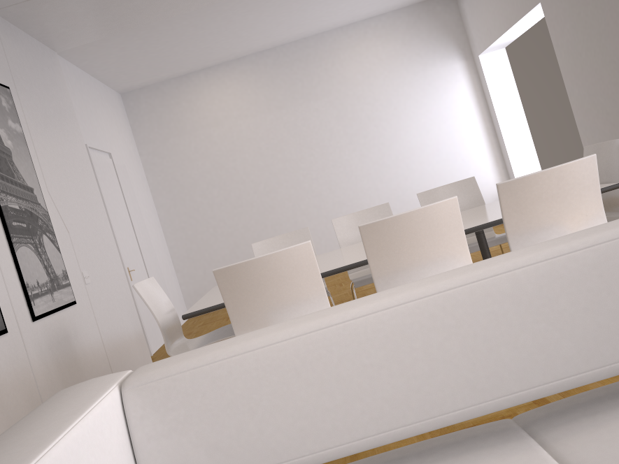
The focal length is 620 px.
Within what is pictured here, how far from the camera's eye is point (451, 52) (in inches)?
362

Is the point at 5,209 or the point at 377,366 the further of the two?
the point at 5,209

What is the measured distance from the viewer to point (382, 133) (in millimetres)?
9234

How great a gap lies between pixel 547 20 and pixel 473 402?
6.43m

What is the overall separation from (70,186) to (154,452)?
4773mm

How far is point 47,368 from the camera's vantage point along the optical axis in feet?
13.4

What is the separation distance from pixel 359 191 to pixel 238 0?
349 cm

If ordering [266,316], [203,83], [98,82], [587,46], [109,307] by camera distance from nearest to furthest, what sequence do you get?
1. [266,316]
2. [109,307]
3. [587,46]
4. [98,82]
5. [203,83]

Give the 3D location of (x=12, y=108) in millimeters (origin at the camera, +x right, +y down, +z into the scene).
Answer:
(-2284, -951, 4714)

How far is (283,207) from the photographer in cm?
926

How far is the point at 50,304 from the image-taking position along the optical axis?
438 centimetres

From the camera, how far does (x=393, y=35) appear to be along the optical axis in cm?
918

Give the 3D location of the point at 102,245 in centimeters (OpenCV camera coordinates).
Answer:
(-198, 13, 589)

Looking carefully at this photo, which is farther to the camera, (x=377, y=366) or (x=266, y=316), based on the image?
(x=266, y=316)

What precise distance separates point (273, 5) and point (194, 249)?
3.76 m

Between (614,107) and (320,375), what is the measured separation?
18.6ft

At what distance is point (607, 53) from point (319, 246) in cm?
478

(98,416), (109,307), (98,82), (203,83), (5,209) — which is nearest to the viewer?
(98,416)

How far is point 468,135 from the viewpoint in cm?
925

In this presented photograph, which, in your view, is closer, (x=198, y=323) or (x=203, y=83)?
(x=198, y=323)

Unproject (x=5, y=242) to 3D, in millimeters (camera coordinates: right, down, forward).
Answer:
(-1993, 66, 4025)

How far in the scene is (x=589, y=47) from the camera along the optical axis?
5.97 metres

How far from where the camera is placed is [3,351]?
362cm
